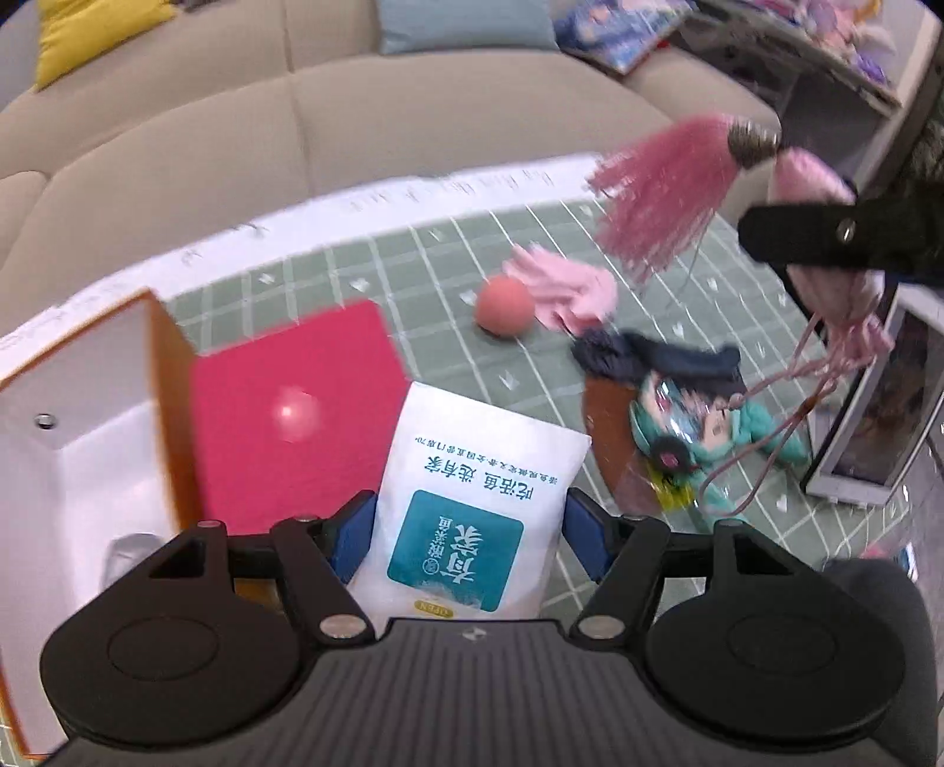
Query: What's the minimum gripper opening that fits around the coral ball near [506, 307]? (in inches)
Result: roughly 2.2 in
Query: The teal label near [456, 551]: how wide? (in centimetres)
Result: roughly 3.7 cm
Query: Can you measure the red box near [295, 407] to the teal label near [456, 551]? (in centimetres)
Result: roughly 13.0 cm
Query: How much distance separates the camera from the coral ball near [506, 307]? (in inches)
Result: roughly 14.7 in
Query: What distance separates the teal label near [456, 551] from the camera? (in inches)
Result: roughly 5.2 in
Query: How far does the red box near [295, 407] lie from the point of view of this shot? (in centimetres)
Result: roughly 21.8 cm
